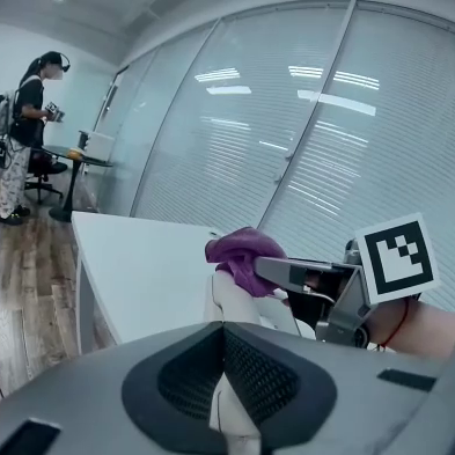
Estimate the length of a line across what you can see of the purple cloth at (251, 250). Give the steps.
Actual size ≈ 7.2 cm
Opposite edges: (233, 277), (264, 234)
Apparent size = √((264 - 233)² + (277 - 234)²) = 53 px
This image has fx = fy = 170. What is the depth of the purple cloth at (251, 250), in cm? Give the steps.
Distance from the camera = focal length · actual size / apparent size = 170 · 7.2 / 53 = 23.1 cm
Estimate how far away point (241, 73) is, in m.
0.818
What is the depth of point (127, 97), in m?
1.821
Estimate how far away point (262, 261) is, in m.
0.210
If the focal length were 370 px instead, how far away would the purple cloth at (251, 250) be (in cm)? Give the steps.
Distance from the camera = focal length · actual size / apparent size = 370 · 7.2 / 53 = 50.3 cm
